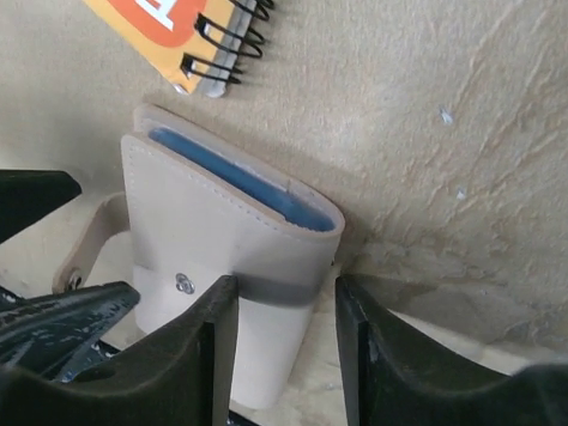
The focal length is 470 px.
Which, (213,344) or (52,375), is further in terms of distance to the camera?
(52,375)

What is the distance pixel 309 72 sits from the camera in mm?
119

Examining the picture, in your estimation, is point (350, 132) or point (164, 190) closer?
point (350, 132)

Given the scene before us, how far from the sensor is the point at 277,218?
130 mm

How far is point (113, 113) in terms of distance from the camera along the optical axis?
0.559 ft

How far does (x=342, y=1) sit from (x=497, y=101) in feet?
0.132

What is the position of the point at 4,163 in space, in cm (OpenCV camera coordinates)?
(-14.1, -2.5, 23.8)

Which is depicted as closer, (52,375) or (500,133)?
(500,133)

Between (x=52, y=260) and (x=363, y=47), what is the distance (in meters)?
0.230

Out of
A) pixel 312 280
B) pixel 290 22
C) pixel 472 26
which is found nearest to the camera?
pixel 472 26

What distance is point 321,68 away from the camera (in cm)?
11.7

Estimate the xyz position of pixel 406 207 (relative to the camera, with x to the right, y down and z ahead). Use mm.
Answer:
(32, -1, 124)

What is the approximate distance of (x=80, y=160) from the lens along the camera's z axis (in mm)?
199

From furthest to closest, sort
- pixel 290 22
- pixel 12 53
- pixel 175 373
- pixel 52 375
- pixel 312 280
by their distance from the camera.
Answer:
pixel 12 53 → pixel 52 375 → pixel 312 280 → pixel 290 22 → pixel 175 373

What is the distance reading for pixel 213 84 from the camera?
13.1 cm

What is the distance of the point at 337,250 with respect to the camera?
0.145 m

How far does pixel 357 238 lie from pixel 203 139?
5.7 centimetres

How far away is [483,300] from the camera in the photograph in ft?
0.411

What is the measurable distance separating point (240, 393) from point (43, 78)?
0.147 meters

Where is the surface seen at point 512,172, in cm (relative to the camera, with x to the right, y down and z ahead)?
(5.1, -0.9, 10.4)

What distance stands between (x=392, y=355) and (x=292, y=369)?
0.392 feet

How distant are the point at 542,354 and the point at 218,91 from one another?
0.374ft

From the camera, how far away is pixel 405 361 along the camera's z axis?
0.257ft
